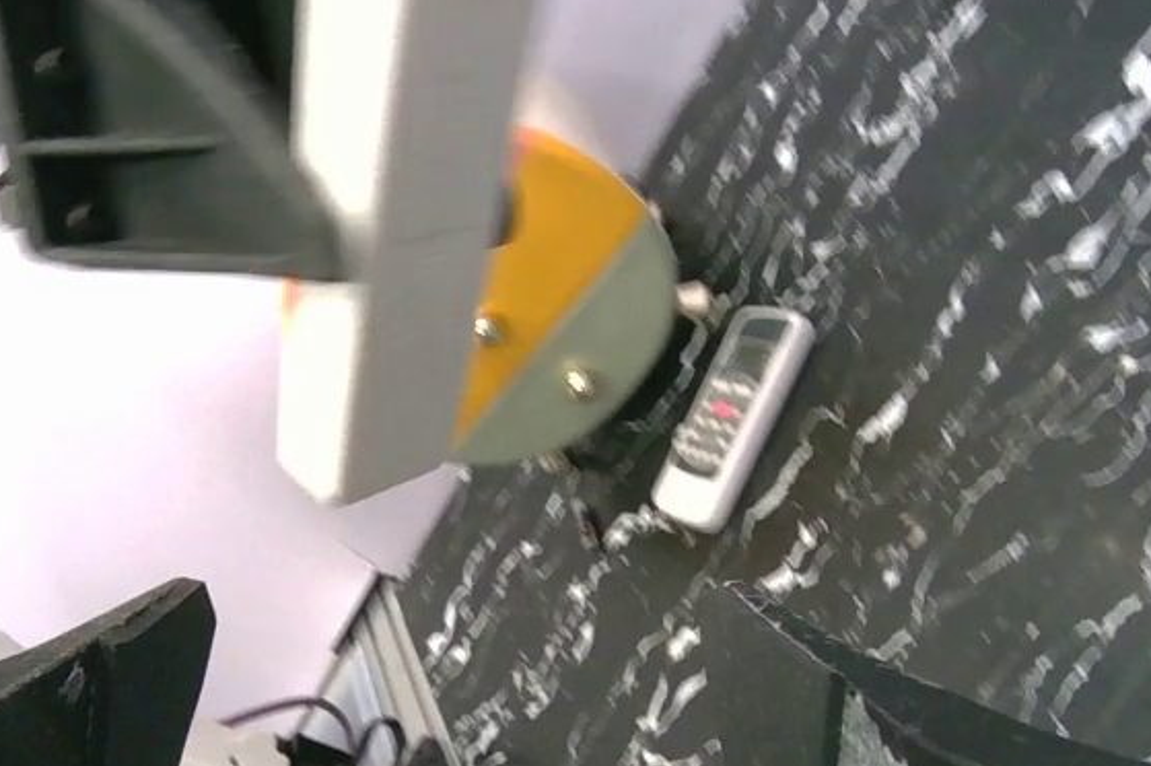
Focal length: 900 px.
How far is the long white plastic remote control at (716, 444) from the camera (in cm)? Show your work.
Real size ≈ 13.6 cm
Edge pixels: (679, 522), (782, 309)
Size in pixels = sqrt((782 - 679)^2 + (522 - 309)^2) = 237 px
Depth = focal length * real size / size in pixels = 900 * 13.6 / 237 = 51.6 cm
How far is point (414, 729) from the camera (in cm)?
71.6
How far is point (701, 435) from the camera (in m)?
0.527
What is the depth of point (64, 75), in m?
0.177
